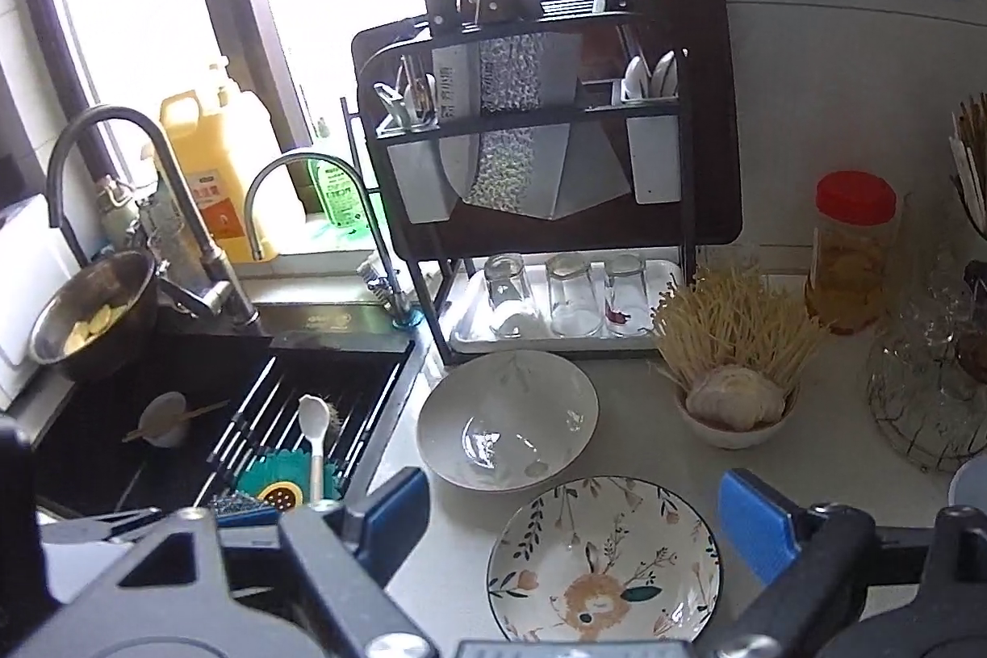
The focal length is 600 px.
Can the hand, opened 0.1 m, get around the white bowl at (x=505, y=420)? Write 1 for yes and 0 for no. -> 0
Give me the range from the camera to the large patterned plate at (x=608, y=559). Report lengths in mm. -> approx. 478 mm
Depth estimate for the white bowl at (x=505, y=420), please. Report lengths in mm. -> approx. 627 mm
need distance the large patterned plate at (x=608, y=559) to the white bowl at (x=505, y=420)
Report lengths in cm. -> approx. 20.5 cm
